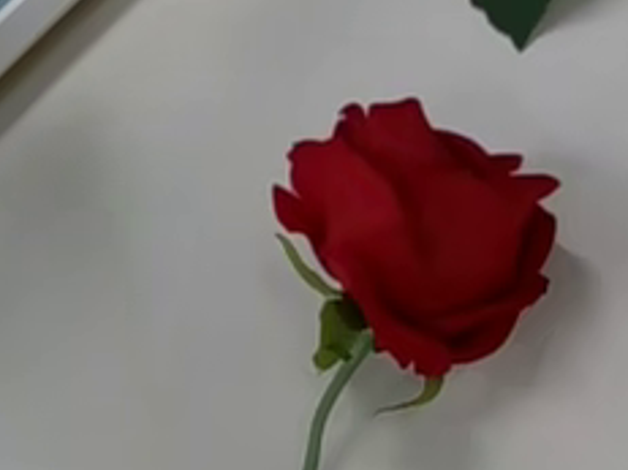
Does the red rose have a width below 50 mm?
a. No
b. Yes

a

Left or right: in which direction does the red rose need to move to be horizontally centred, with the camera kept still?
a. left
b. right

a

